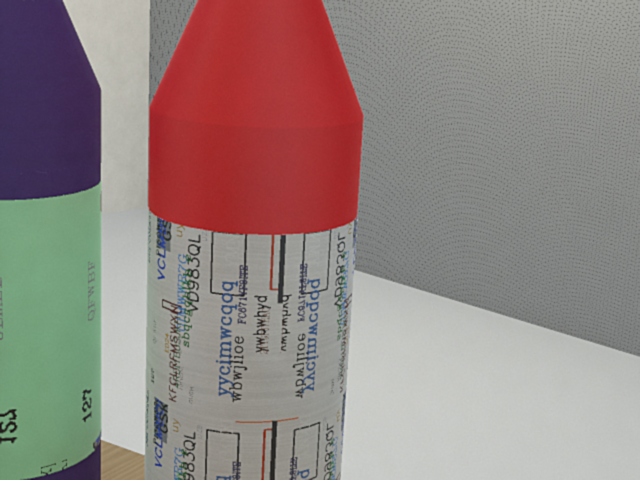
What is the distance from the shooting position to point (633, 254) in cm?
276.6

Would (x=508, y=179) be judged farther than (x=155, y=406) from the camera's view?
Yes

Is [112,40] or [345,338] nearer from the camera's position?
[345,338]

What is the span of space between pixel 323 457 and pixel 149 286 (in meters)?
0.089

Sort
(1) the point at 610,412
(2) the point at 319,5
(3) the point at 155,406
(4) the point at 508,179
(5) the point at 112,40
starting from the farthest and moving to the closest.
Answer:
(5) the point at 112,40
(4) the point at 508,179
(1) the point at 610,412
(3) the point at 155,406
(2) the point at 319,5

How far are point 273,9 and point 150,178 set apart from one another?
0.241 ft

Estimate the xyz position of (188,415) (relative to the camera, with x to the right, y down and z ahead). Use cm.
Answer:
(-4.6, 6.2, 37.1)

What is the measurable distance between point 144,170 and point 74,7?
27.20 inches

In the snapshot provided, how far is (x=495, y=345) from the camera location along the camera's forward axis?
2825mm

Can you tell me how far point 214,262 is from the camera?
13.92 inches

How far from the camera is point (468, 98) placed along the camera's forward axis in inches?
119.73

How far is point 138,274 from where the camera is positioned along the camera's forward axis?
3.271m

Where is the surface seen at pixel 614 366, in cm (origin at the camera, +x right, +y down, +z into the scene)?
(75.7, 32.5, 272.1)

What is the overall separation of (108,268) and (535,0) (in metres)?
1.516

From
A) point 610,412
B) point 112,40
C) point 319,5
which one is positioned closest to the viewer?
point 319,5

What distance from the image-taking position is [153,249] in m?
0.372

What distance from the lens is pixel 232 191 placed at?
346 mm

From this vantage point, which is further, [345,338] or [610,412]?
[610,412]

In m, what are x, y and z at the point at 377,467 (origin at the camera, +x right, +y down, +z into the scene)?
(0.114, 0.453, 2.106)

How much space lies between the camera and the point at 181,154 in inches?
13.80

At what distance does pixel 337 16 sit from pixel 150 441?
3040 millimetres

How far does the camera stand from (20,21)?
14.75 inches
